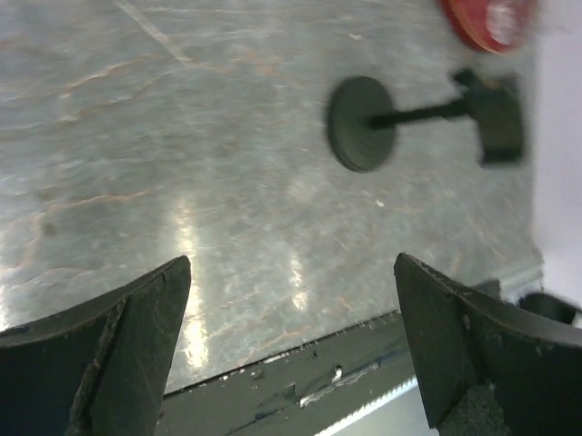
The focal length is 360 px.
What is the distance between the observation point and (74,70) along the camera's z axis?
261 millimetres

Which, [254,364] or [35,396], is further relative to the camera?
[254,364]

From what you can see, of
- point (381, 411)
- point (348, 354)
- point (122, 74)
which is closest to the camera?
point (122, 74)

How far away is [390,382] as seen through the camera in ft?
1.627

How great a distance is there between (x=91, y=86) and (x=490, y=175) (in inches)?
23.83

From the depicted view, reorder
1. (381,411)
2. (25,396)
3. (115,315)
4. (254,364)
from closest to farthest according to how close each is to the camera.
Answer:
(25,396) < (115,315) < (254,364) < (381,411)

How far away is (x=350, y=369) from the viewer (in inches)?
17.74

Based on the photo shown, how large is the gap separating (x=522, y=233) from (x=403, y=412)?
1.415 ft

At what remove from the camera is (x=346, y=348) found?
0.444 meters

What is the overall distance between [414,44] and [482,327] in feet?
1.599

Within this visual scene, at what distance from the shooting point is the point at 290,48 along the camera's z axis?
0.366 meters

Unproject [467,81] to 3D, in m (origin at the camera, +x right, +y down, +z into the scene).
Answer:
(0.147, -0.118, 0.302)

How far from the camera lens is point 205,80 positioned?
31.9cm

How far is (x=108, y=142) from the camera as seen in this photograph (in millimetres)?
278

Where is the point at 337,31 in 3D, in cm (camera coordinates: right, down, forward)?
(4.7, -21.3, 40.0)

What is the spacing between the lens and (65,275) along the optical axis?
0.882 feet

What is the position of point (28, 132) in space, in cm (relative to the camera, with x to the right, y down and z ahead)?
(-18.9, -6.2, 24.9)

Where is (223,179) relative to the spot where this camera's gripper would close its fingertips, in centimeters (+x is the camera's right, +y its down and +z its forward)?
(-6.7, -5.6, 18.6)

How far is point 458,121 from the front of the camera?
549 millimetres

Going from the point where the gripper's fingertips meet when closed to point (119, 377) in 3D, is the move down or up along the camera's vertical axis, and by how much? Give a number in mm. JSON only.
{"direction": "down", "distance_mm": 22}

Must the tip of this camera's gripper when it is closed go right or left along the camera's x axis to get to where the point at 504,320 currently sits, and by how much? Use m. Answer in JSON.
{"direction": "right", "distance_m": 0.050}

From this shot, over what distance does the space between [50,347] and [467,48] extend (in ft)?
2.112

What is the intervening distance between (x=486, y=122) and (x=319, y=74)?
183mm

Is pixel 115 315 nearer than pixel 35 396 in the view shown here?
No

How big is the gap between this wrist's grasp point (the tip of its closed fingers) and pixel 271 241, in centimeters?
22.3

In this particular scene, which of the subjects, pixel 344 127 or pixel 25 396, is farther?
pixel 344 127

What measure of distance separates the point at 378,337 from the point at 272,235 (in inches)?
8.76
